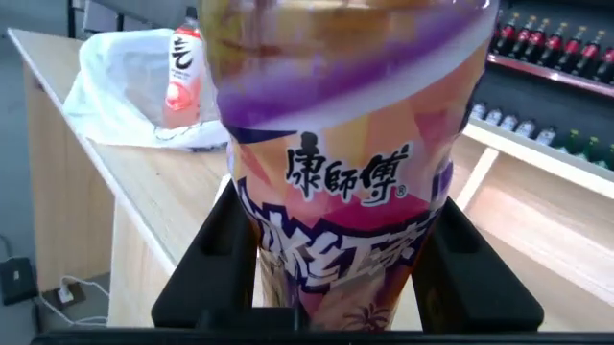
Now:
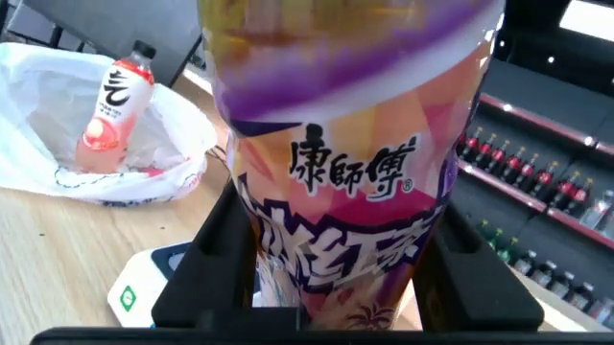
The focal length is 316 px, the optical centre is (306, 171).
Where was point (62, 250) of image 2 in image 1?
[174, 184]
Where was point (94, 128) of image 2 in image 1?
[172, 92]
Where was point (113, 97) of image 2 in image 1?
[180, 61]
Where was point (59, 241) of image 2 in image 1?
[170, 178]
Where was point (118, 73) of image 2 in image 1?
[180, 39]
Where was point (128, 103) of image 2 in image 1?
[192, 65]
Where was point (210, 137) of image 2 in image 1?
hidden
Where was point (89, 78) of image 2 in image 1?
[158, 51]
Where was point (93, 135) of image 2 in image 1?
[172, 97]
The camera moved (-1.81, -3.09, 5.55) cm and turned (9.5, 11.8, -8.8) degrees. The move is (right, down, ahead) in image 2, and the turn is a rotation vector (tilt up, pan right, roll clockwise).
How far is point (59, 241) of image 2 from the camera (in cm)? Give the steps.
Match in image 1: (170, 178)
Lens distortion: small
Corrected for the turn = (170, 178) rotated by (-9.5, -11.8, 8.8) degrees = (78, 206)
Disparity in y = 206 - 241 = -35 px
Pixels from centre = 206 - 171 = 35 px
Depth = (focal length * move down - pixels from centre * move ahead) / disparity = (316 * (-3.09) - 35 * 5.55) / (-35) = (-976.44 - 194.25) / (-35) = -1170.69 / (-35) = 33.4 cm
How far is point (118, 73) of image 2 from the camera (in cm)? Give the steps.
Match in image 1: (180, 39)
Lens distortion: small
Corrected for the turn = (180, 39) rotated by (-9.5, -11.8, 8.8) degrees = (127, 64)
Disparity in x = 127 - 118 = 9 px, too small to triangulate
Estimated depth: about 43.7 cm
